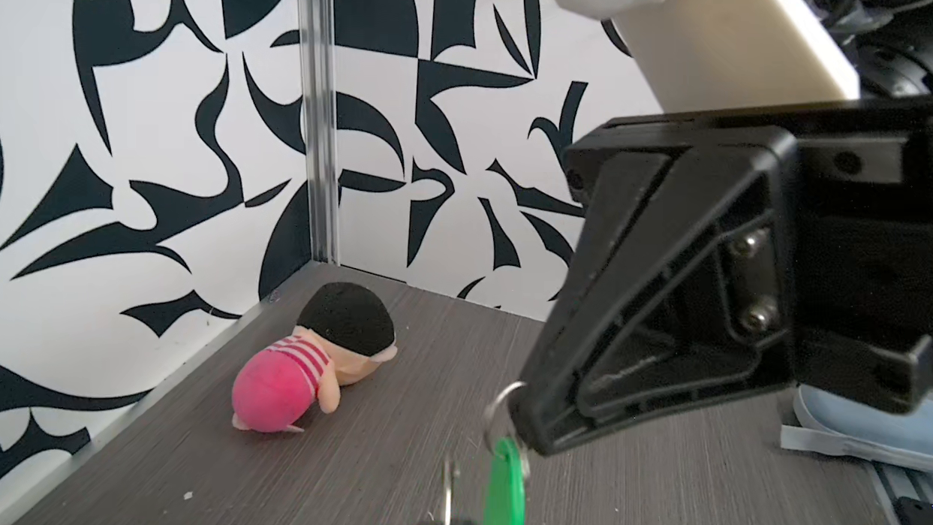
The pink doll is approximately 8 centimeters in width.
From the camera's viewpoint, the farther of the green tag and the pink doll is the pink doll.
